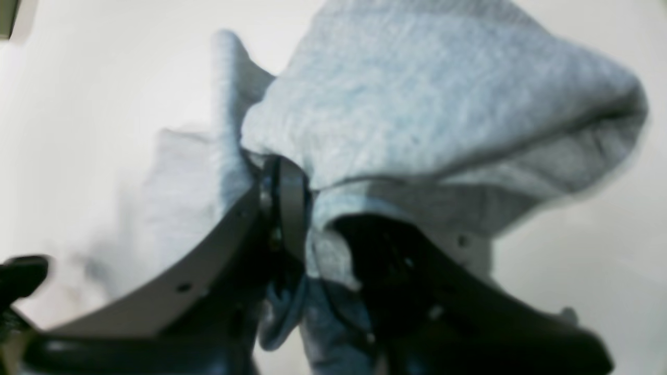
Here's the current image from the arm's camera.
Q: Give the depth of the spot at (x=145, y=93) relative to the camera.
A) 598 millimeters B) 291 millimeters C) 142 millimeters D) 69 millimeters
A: B) 291 millimeters
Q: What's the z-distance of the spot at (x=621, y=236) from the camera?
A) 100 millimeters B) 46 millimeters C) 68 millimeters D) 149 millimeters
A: D) 149 millimeters
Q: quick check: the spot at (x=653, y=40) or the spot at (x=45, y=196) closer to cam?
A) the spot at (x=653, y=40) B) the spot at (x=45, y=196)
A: A) the spot at (x=653, y=40)
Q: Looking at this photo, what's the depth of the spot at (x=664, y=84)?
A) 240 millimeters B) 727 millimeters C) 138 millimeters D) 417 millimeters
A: C) 138 millimeters
